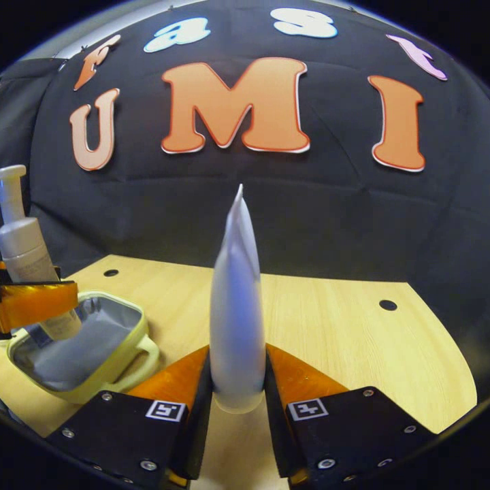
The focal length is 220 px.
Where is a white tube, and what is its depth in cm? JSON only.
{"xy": [235, 290], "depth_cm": 10.2}
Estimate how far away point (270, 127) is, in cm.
41.1
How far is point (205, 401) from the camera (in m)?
0.08
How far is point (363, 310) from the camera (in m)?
0.46
